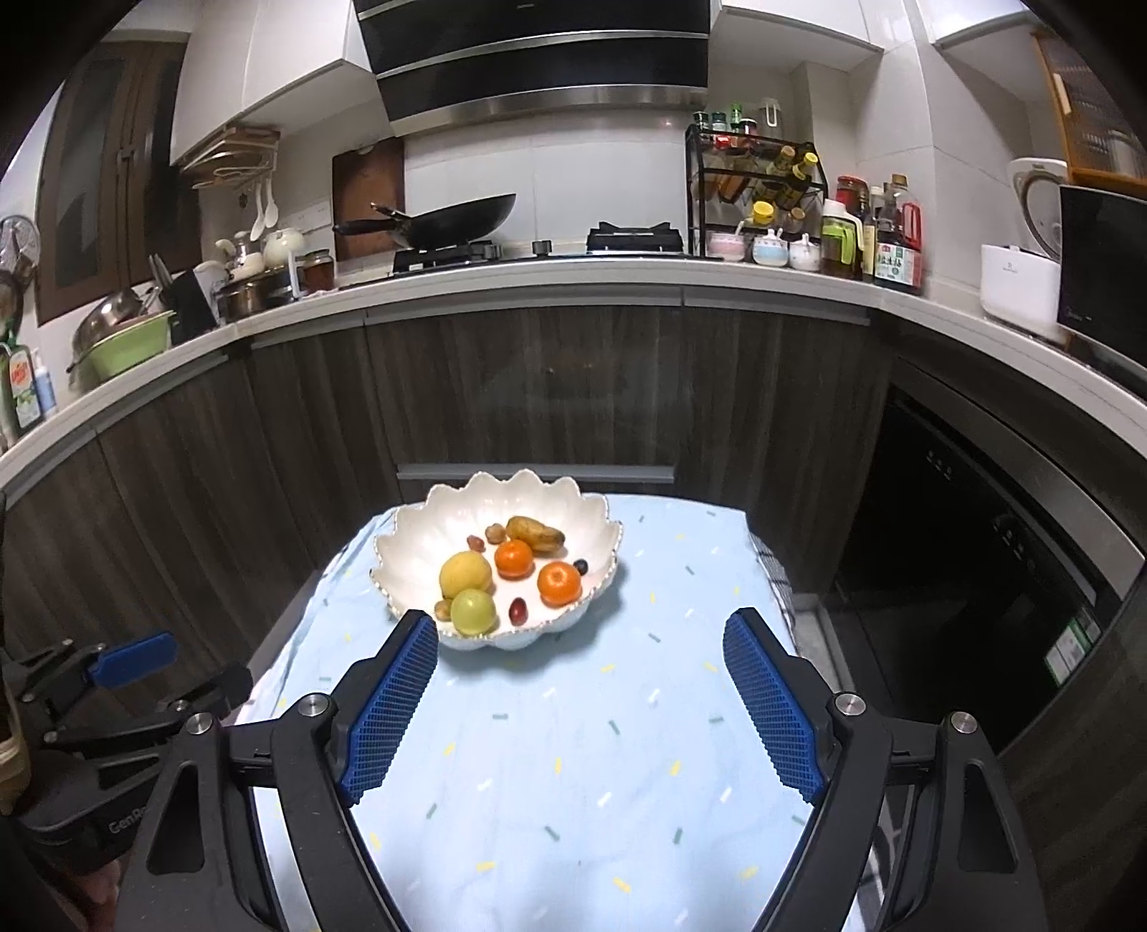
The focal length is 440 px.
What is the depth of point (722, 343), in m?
0.700
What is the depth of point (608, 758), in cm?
31.8
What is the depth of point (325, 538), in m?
1.044
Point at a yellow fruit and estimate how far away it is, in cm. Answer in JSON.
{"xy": [465, 573], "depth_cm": 45.1}
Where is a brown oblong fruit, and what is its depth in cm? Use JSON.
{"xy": [534, 534], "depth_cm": 51.7}
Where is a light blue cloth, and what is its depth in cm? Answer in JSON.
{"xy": [573, 753], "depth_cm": 32.5}
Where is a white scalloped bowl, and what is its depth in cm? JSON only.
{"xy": [416, 538], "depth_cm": 52.9}
